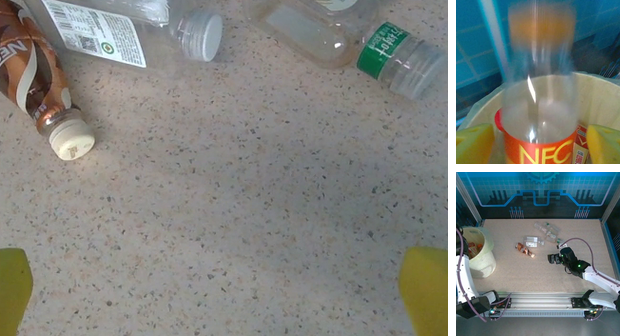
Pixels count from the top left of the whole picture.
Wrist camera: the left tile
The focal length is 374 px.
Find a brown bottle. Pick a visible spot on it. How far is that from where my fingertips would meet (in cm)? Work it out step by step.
Where the fingertips would meet: at (213, 267), depth ≈ 9.3 cm
Brown bottle: at (21, 68), depth ≈ 29.6 cm
Forward = object depth − fingertip depth = 29.6 − 9.3 = 20.3 cm
Right of the fingertips ≈ -15.1 cm
Down from the fingertips ≈ -8.3 cm
Total distance = √(forward² + right² + down²) = √(20.3² + (-15.1)² + (-8.3)²) = 26.6 cm
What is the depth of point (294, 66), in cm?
32.1
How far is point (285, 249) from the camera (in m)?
0.250
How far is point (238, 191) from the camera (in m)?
0.274
